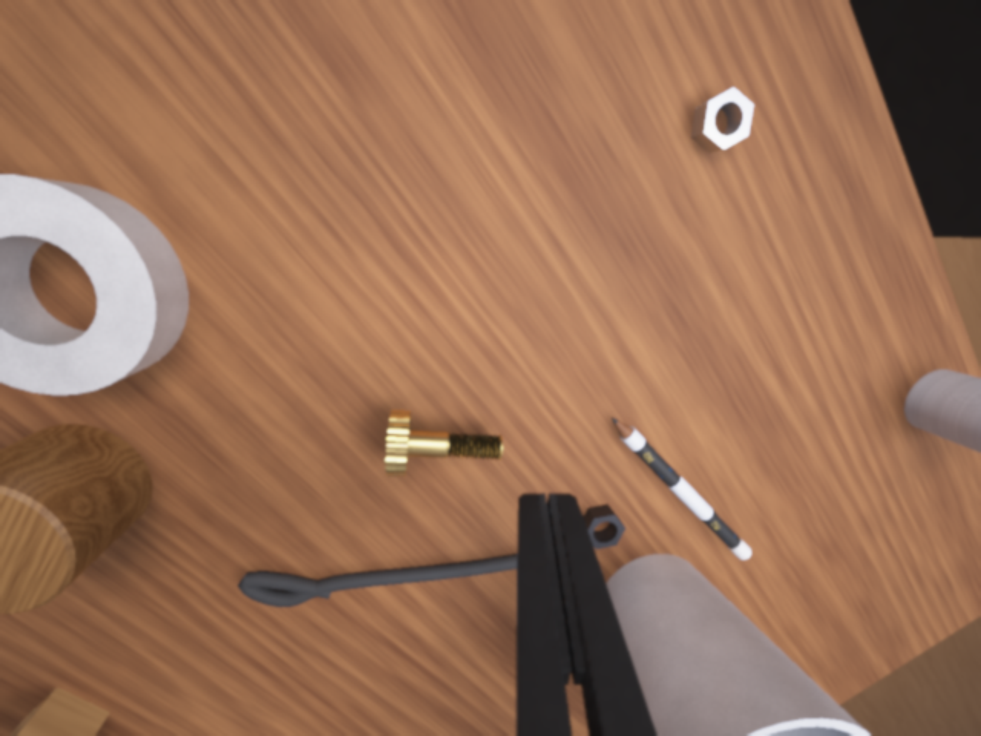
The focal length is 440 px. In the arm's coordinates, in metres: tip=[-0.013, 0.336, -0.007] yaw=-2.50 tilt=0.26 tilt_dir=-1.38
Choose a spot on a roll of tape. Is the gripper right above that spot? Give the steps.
Roll of tape: at (118, 273)
Going straight down, the gripper lands at: (508, 410)
Offset right in the picture ≈ -0.120 m
Offset up in the picture ≈ 0.056 m
Picture right, in the arm's axes = (cos(yaw), sin(yaw)) = (cos(-2.50), sin(-2.50)) = (-0.801, -0.598)
Picture up, in the arm's axes = (-sin(yaw), cos(yaw)) = (0.598, -0.801)
Move = offset right × picture right + offset up × picture up = -0.120 × (-0.801, -0.598) + 0.056 × (0.598, -0.801) = (0.130, 0.027) m
Target = tip + move = (-0.013, 0.336) + (0.130, 0.027) = (0.117, 0.363) m
Length of the move = √(0.130² + 0.027²) = 0.133 m
Lined up (within 0.02 m)? 0.133 ≥ 0.02, so no
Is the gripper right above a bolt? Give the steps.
Bolt: at (433, 443)
Going straight down, the gripper lands at: (508, 410)
Offset right in the picture ≈ -0.031 m
Offset up in the picture ≈ -0.005 m
Picture right, in the arm's axes = (cos(yaw), sin(yaw)) = (cos(-2.50), sin(-2.50)) = (-0.801, -0.598)
Picture up, in the arm's axes = (-sin(yaw), cos(yaw)) = (0.598, -0.801)
Move = offset right × picture right + offset up × picture up = -0.031 × (-0.801, -0.598) + (-0.005) × (0.598, -0.801) = (0.022, 0.023) m
Target = tip + move = (-0.013, 0.336) + (0.022, 0.023) = (0.009, 0.359) m
Length of the move = √(0.022² + 0.023²) = 0.032 m
Lined up (within 0.02 m)? 0.032 ≥ 0.02, so no
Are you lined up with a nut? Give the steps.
Nut: at (606, 532)
Going straight down, the gripper lands at: (508, 410)
Offset right in the picture ≈ 0.044 m
Offset up in the picture ≈ -0.059 m
Picture right, in the arm's axes = (cos(yaw), sin(yaw)) = (cos(-2.50), sin(-2.50)) = (-0.801, -0.598)
Picture up, in the arm's axes = (-sin(yaw), cos(yaw)) = (0.598, -0.801)
Move = offset right × picture right + offset up × picture up = 0.044 × (-0.801, -0.598) + (-0.059) × (0.598, -0.801) = (-0.071, 0.021) m
Target = tip + move = (-0.013, 0.336) + (-0.071, 0.021) = (-0.084, 0.357) m
Length of the move = √((-0.071)² + 0.021²) = 0.074 m
Lined up (within 0.02 m)? 0.074 ≥ 0.02, so no
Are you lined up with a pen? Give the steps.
Pen: at (681, 488)
Going straight down, the gripper lands at: (508, 410)
Offset right in the picture ≈ 0.075 m
Offset up in the picture ≈ -0.037 m
Picture right, in the arm's axes = (cos(yaw), sin(yaw)) = (cos(-2.50), sin(-2.50)) = (-0.801, -0.598)
Picture up, in the arm's axes = (-sin(yaw), cos(yaw)) = (0.598, -0.801)
Move = offset right × picture right + offset up × picture up = 0.075 × (-0.801, -0.598) + (-0.037) × (0.598, -0.801) = (-0.082, -0.015) m
Target = tip + move = (-0.013, 0.336) + (-0.082, -0.015) = (-0.095, 0.321) m
Length of the move = √((-0.082)² + (-0.015)²) = 0.083 m
Lined up (within 0.02 m)? 0.083 ≥ 0.02, so no
